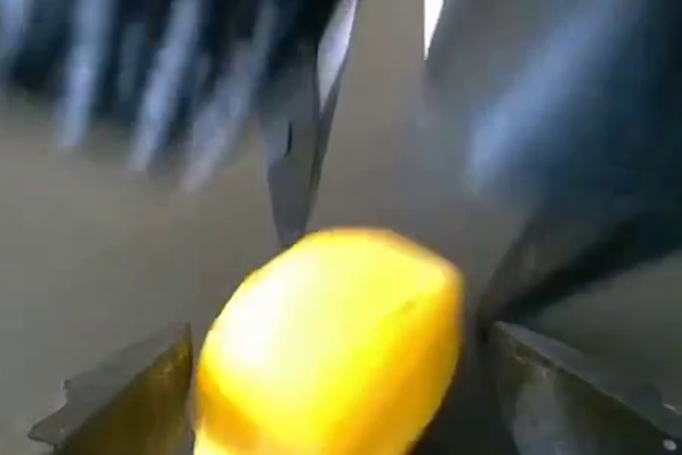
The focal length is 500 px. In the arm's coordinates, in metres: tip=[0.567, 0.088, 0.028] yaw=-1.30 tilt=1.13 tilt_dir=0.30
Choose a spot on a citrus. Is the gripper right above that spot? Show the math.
Citrus: at (324, 365)
Where the gripper would land: (343, 341)
Offset right in the image ≈ -0.005 m
Offset up in the image ≈ -0.016 m
Image right, in the arm's axes = (cos(yaw), sin(yaw)) = (cos(-1.30), sin(-1.30)) = (0.267, -0.964)
Image up, in the arm's axes = (-sin(yaw), cos(yaw)) = (0.964, 0.267)
Move = offset right * image right + offset up * image up = -0.005 * (0.267, -0.964) + (-0.016) * (0.964, 0.267) = (-0.017, 0.001) m
Goal = tip + move = (0.567, 0.088) + (-0.017, 0.001) = (0.550, 0.089) m
Length of the move = sqrt((-0.017)^2 + 0.001^2) = 0.017 m
Lined up (within 0.02 m)? 0.017 < 0.02, so yes
